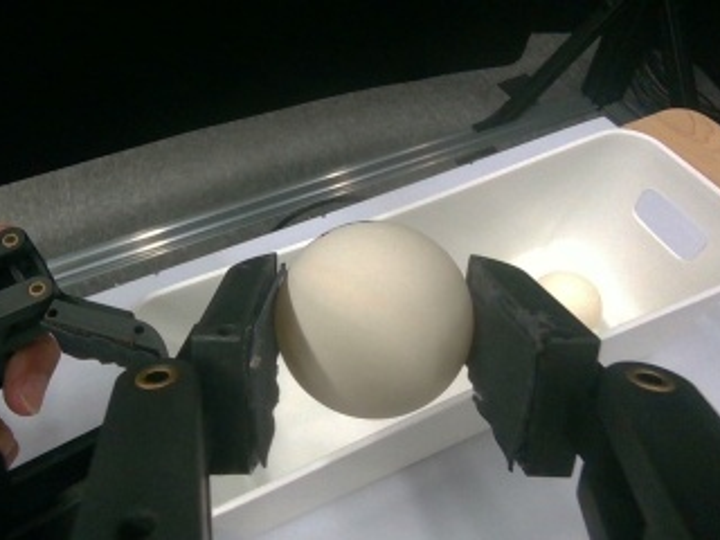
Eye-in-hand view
<question>What's the depth of the tray at [444, 219] in this frame?
A) 2.6 in B) 5.1 in C) 10.1 in D) 20.0 in</question>
<answer>C) 10.1 in</answer>
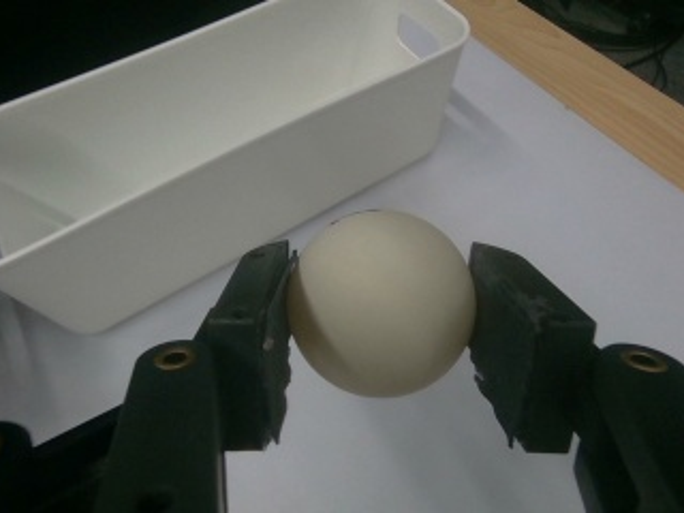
<question>What's the depth of the spot at pixel [390, 129] in this frame?
A) 10.8 in B) 52.0 in C) 23.7 in</question>
<answer>A) 10.8 in</answer>
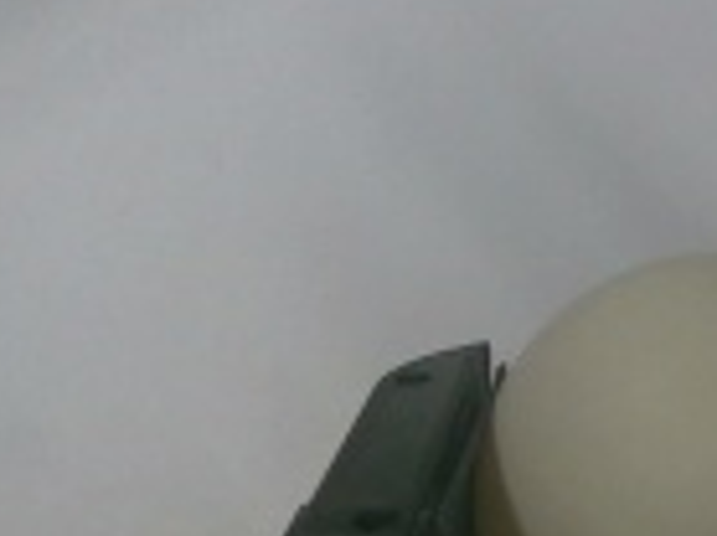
<question>What's the depth of the spot at pixel [502, 90] in this frame?
A) 11.1 in B) 3.5 in C) 6.2 in D) 1.9 in</question>
<answer>A) 11.1 in</answer>
